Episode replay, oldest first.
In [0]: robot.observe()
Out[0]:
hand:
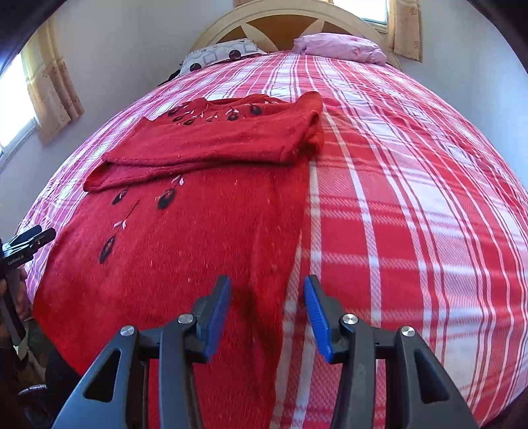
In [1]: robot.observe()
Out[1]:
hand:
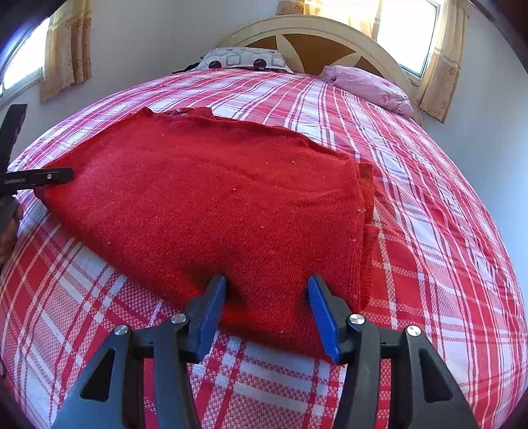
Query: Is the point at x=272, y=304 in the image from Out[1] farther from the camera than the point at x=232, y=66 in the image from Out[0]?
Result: No
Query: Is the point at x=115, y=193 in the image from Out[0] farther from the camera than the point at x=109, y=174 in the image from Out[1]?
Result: Yes
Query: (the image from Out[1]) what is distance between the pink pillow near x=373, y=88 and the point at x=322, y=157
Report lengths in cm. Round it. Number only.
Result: 108
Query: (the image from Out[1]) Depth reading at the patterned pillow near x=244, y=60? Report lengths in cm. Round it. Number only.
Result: 91
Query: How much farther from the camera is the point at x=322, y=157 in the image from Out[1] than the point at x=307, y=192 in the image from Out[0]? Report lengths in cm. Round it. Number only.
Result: 5
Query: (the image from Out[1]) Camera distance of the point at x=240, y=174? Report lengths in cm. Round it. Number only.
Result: 18
